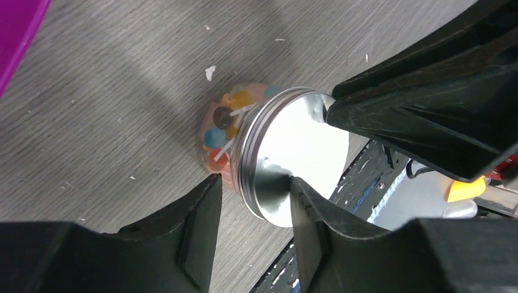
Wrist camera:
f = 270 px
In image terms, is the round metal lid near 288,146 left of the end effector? no
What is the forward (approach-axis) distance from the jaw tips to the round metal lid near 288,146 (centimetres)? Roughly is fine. approximately 1 centimetre
